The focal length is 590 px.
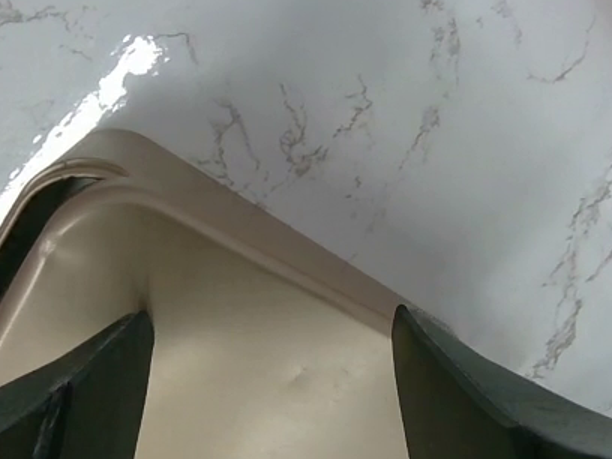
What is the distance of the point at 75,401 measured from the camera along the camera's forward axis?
0.092 m

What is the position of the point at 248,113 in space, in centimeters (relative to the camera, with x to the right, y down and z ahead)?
(-2.1, -4.1, 21.0)

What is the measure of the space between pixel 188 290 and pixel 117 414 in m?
0.044

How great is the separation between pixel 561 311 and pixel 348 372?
0.441 feet

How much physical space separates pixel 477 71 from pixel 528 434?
16.9cm

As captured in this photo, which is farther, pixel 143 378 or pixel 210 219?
pixel 210 219

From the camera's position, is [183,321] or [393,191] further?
[393,191]

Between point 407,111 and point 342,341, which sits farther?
point 407,111

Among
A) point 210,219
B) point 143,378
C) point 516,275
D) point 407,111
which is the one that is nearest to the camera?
point 143,378

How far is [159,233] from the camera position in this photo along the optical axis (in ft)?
0.489

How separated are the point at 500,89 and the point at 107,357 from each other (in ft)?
0.571

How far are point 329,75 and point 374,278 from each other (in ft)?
0.266

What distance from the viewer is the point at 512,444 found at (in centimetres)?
7.6

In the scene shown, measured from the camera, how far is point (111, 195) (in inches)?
5.73

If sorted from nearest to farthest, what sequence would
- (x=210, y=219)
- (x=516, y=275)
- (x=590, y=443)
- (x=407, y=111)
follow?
(x=590, y=443) → (x=210, y=219) → (x=407, y=111) → (x=516, y=275)

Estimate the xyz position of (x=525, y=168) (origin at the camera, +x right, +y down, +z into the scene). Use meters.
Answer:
(0.085, -0.023, 0.234)

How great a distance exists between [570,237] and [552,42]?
3.08 inches

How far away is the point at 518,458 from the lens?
0.245 feet

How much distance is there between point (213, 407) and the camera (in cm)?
16.6

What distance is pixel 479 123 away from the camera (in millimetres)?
225

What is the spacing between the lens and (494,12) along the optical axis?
21.3 cm

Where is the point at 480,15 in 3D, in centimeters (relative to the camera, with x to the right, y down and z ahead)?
(6.1, -7.5, 21.3)

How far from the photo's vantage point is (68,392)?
0.091 metres
